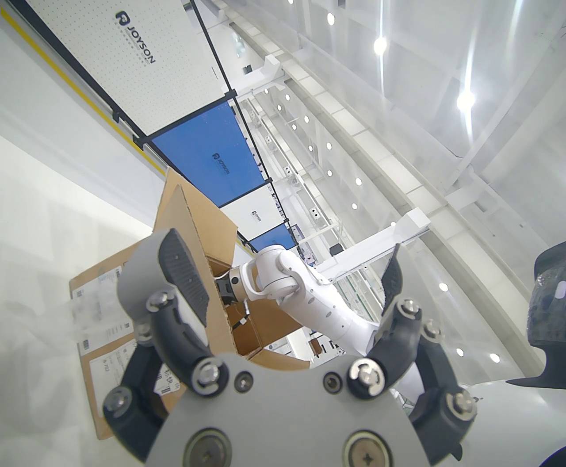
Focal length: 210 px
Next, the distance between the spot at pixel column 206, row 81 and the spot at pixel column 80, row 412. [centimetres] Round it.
They're about 249 cm apart.
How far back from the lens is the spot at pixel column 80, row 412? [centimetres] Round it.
Somewhere near 24 cm.
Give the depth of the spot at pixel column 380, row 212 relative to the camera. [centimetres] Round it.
The camera is 924 cm from the spot at pixel column 380, row 212.
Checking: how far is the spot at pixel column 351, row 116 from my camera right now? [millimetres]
Its depth is about 8922 mm.
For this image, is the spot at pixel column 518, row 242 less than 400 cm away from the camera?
No.
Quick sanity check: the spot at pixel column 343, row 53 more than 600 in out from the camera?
No.
